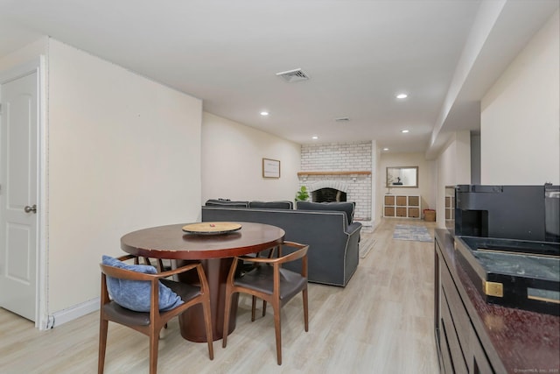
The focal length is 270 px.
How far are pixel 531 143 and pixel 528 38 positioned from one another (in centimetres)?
65

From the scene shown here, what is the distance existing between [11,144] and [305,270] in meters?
2.81

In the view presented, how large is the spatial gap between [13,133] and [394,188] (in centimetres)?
954

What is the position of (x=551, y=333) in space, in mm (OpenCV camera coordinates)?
(637, 343, 645)

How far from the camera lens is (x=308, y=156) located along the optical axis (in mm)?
7965

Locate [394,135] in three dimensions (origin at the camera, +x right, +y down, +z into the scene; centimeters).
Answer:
(258, -117, 622)

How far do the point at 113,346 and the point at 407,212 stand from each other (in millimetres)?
9037

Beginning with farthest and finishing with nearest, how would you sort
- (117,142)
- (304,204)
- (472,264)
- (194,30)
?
1. (304,204)
2. (117,142)
3. (194,30)
4. (472,264)

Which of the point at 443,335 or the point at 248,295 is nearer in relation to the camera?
the point at 443,335

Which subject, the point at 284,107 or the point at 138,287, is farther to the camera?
the point at 284,107

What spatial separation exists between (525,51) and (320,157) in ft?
19.8

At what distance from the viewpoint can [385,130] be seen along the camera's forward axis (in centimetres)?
568

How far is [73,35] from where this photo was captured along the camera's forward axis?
7.20ft

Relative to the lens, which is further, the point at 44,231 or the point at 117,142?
the point at 117,142

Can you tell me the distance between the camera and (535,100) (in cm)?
173

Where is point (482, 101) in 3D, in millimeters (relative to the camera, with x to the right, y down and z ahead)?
(2067, -875, 2805)

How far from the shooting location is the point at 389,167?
31.5 ft

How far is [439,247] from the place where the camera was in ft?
5.56

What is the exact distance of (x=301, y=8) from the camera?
71.9 inches

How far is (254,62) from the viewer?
266 cm

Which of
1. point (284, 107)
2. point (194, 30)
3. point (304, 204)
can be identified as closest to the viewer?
point (194, 30)

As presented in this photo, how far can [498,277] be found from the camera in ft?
2.58

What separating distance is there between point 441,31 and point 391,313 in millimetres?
2349
